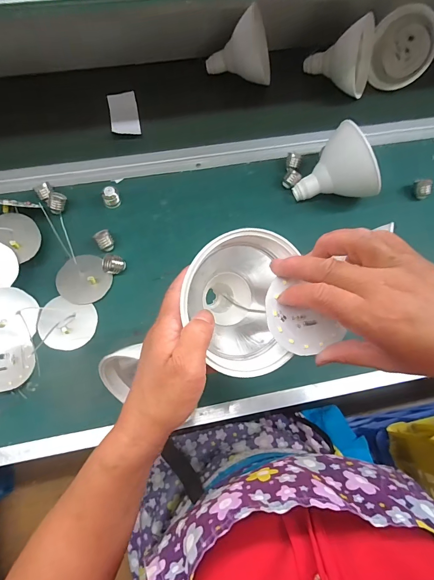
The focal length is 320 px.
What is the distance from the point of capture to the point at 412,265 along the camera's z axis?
0.719 feet

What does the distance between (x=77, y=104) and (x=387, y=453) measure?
0.95 metres

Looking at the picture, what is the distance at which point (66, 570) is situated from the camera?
0.21 m

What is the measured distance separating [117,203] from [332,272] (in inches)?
14.86

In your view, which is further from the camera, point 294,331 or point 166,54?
point 166,54

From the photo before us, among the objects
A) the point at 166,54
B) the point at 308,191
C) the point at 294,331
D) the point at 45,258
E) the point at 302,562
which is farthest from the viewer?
the point at 166,54

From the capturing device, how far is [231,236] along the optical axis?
0.25m

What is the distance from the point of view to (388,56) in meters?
0.65

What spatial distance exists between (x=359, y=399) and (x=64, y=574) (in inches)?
52.06

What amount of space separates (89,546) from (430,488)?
2.323ft

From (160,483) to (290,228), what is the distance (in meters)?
0.43

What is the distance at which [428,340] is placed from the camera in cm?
20.1

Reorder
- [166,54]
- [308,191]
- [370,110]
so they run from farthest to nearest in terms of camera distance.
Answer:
[370,110] > [166,54] > [308,191]

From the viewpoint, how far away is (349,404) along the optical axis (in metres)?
1.33

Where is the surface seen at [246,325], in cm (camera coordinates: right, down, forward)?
(2.7, 3.4, 30.6)

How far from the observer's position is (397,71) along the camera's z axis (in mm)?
645

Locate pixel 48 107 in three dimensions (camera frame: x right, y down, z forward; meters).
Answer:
(-0.296, -0.320, 0.553)

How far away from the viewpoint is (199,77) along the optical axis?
616 millimetres

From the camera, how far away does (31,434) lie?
0.38 m

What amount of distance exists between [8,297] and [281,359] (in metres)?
0.35

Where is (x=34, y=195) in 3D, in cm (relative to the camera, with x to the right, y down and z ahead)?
(-27.4, -14.2, 46.6)

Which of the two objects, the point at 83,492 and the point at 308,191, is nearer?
the point at 83,492

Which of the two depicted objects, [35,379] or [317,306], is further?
[35,379]
